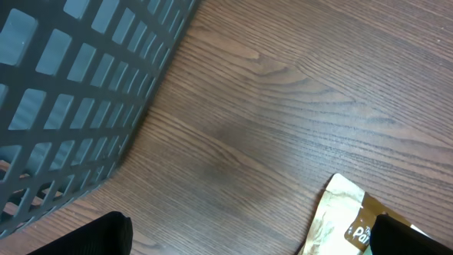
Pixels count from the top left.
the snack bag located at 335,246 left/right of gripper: right
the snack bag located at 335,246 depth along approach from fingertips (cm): 13.9
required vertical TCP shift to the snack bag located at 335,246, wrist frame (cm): down 17.4
